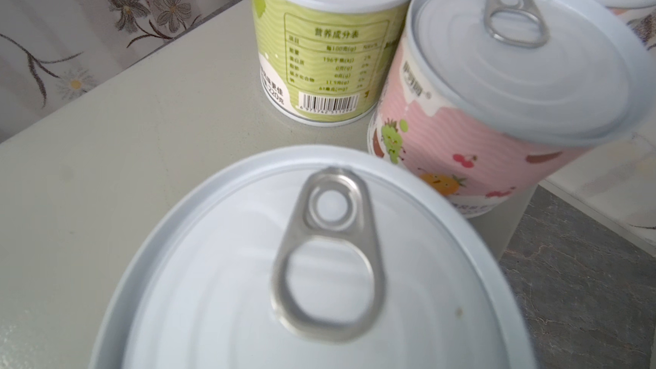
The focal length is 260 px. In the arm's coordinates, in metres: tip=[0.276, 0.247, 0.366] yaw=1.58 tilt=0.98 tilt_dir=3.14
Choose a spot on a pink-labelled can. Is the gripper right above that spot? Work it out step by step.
Pink-labelled can: pixel (521, 78)
Where the gripper would land: (309, 316)
Error right in the image ≈ 0.065 m
Error up in the image ≈ 0.058 m
Image right, in the arm's axes = (cos(yaw), sin(yaw)) = (cos(1.58), sin(1.58)) = (-0.009, 1.000)
Image up, in the arm's axes = (-sin(yaw), cos(yaw)) = (-1.000, -0.009)
Move = error right · image right + error up · image up = 0.065 · (-0.009, 1.000) + 0.058 · (-1.000, -0.009) = (-0.059, 0.064) m
Goal = tip + move = (0.276, 0.247) + (-0.059, 0.064) = (0.217, 0.311) m
Length of the move = √((-0.059)² + 0.064²) = 0.087 m
Lined up (within 0.02 m)? 0.087 ≥ 0.02, so no
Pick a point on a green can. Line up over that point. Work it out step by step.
Green can: pixel (329, 2)
Where the gripper would land: (309, 316)
Error right in the image ≈ 0.007 m
Error up in the image ≈ 0.088 m
Image right, in the arm's axes = (cos(yaw), sin(yaw)) = (cos(1.58), sin(1.58)) = (-0.009, 1.000)
Image up, in the arm's axes = (-sin(yaw), cos(yaw)) = (-1.000, -0.009)
Move = error right · image right + error up · image up = 0.007 · (-0.009, 1.000) + 0.088 · (-1.000, -0.009) = (-0.088, 0.006) m
Goal = tip + move = (0.276, 0.247) + (-0.088, 0.006) = (0.188, 0.253) m
Length of the move = √((-0.088)² + 0.006²) = 0.088 m
Lined up before the move (within 0.02 m)? 0.088 ≥ 0.02, so no
